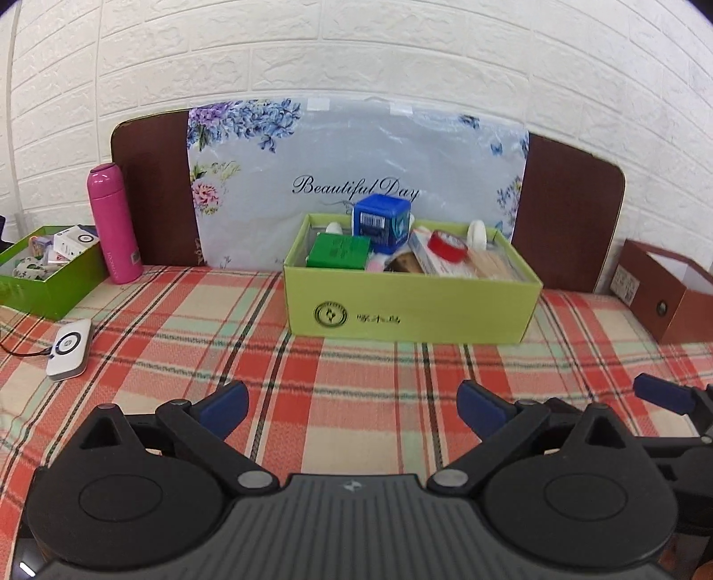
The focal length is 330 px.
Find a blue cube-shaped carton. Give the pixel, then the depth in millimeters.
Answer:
(381, 221), 364 millimeters

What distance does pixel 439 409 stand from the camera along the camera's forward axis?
0.29 meters

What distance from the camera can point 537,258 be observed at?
47.6 cm

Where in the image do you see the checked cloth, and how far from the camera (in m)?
(357, 366), 0.336 m

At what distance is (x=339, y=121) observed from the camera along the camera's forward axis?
384 millimetres

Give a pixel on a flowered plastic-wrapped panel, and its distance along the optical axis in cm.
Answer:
[357, 170], 41.9 cm

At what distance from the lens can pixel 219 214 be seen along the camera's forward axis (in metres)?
0.46

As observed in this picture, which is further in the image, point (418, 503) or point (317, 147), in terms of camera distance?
point (317, 147)

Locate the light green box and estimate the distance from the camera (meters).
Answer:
(415, 308), 0.342 meters

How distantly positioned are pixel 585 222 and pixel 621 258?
0.438 ft

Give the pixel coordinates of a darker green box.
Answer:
(49,277)

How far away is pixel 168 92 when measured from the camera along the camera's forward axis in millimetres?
372

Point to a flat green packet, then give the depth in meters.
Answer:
(341, 252), 0.350 meters

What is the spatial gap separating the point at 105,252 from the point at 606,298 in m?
0.87

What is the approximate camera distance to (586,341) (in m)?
0.38

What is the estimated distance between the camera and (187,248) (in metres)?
0.49

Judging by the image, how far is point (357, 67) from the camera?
1.191ft

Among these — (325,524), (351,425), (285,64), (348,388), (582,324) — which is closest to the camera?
(325,524)

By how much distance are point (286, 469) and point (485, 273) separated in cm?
29.1

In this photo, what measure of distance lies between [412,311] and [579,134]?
40.3cm

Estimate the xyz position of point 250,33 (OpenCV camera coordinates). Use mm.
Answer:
(-141, -372, 332)

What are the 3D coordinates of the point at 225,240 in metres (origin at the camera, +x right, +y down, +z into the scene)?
(-0.196, -0.095, 0.483)

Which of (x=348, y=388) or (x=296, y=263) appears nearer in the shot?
(x=348, y=388)
